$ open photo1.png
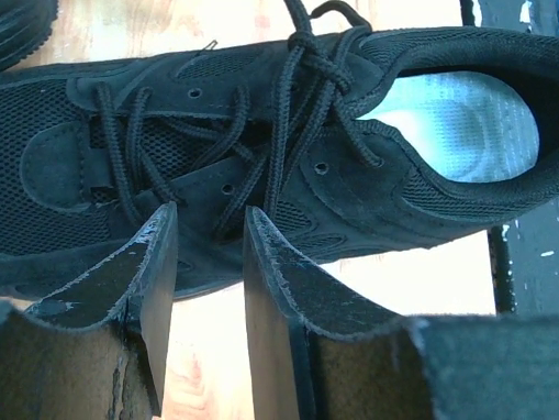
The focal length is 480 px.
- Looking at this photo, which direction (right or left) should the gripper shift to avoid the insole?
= left
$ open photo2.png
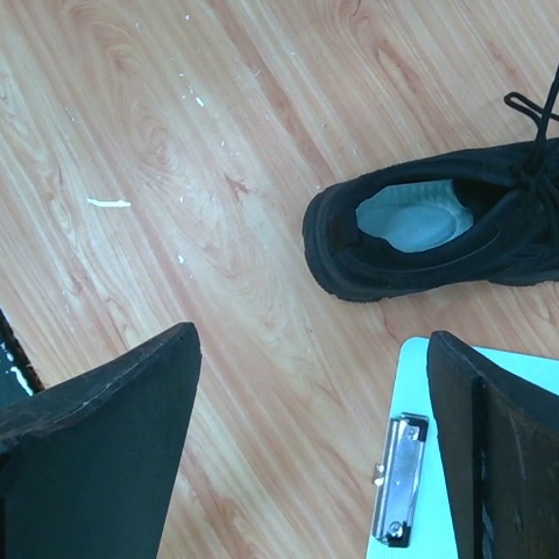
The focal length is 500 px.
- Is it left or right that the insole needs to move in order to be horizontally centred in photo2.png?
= left
